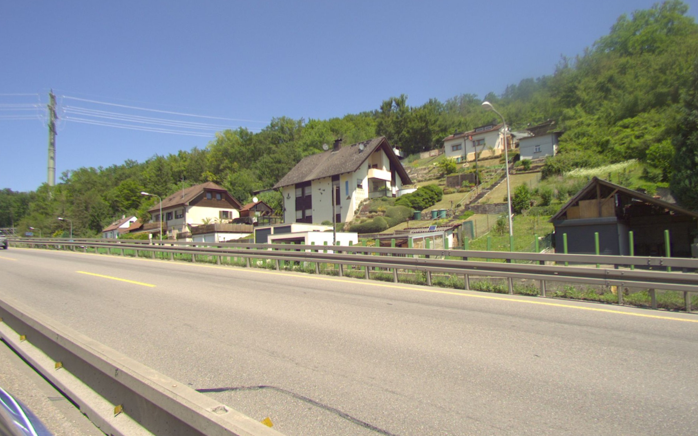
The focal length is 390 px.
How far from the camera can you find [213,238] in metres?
48.5

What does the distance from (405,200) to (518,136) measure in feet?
101

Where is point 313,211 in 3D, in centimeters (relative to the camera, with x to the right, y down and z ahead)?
(-435, -72, 4760)

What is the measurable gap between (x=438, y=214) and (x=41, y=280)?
3498cm

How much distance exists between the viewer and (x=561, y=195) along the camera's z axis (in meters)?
34.4

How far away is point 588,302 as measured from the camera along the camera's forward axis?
7712mm

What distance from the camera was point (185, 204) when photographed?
5527cm

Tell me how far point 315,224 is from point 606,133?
111ft

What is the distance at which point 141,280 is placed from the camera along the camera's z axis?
1116cm

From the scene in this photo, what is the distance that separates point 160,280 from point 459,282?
8.52 meters

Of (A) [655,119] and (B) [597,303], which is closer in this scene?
(B) [597,303]

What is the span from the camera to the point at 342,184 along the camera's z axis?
4462 cm

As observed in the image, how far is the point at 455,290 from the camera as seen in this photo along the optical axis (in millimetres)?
9381

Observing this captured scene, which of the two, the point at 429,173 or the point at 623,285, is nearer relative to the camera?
the point at 623,285

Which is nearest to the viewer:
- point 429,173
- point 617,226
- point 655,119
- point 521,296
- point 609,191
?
point 521,296

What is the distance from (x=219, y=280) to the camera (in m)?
11.4

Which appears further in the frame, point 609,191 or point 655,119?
point 655,119

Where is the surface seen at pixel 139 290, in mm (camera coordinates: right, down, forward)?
(-5220, 1744, 9493)

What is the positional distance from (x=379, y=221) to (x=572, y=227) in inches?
720

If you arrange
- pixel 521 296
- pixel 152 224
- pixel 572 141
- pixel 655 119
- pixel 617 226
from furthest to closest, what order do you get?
pixel 152 224 → pixel 572 141 → pixel 655 119 → pixel 617 226 → pixel 521 296

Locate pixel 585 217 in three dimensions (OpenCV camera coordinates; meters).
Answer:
(13.02, 0.00, 22.06)

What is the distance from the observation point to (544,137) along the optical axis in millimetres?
53428

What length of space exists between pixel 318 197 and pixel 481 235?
21.9 metres
